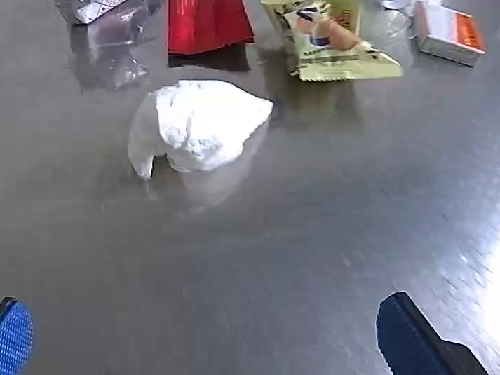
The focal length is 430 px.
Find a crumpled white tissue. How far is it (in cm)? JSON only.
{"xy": [197, 132], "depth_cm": 18.6}
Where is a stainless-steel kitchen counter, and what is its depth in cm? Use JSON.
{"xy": [207, 265], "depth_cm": 19.0}
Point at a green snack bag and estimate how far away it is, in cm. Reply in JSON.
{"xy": [330, 37], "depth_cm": 21.7}
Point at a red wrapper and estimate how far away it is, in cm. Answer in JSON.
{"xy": [207, 2], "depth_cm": 27.9}
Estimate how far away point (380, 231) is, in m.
0.200
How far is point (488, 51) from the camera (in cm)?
28.7
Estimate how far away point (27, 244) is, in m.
0.194
